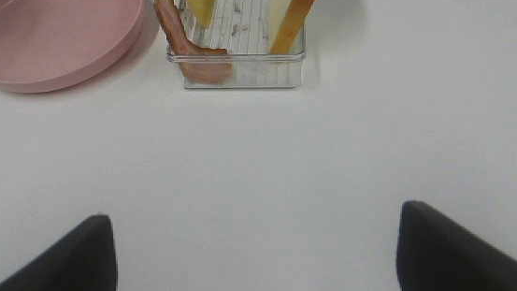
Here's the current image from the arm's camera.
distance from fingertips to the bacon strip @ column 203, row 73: 0.352 m
